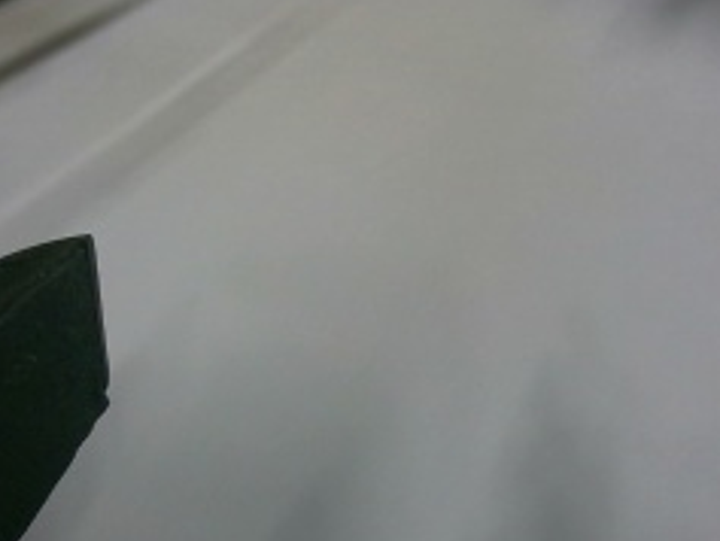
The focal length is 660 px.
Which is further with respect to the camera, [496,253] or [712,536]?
[496,253]

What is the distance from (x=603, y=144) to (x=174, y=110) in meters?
0.149

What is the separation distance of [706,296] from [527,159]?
70 mm

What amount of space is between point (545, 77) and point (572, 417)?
14.9 centimetres

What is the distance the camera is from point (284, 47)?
255 millimetres

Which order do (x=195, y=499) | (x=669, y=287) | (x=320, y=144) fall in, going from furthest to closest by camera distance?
(x=320, y=144)
(x=669, y=287)
(x=195, y=499)

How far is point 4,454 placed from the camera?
7.0 centimetres

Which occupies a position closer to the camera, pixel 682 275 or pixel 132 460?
pixel 132 460

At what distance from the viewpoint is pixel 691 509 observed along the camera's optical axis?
14.5 centimetres

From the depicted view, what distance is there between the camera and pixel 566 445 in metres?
0.153

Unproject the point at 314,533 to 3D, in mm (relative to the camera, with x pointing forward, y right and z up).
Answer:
(136, -9, -53)

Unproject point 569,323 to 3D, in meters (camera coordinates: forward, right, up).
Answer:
(0.176, 0.056, -0.014)

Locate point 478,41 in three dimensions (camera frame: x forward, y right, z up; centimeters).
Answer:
(27.0, 4.9, 9.6)

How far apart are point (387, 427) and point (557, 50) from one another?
7.45 inches

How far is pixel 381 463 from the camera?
147mm

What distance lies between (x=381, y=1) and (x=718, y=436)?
218 millimetres

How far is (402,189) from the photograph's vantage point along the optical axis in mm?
206

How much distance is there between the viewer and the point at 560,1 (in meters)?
0.299

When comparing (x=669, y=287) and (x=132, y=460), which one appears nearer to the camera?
(x=132, y=460)

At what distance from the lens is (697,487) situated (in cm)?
14.9

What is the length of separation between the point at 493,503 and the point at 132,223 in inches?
4.78

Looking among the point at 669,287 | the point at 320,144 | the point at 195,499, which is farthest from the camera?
the point at 320,144

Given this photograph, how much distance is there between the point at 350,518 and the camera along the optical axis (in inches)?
5.46
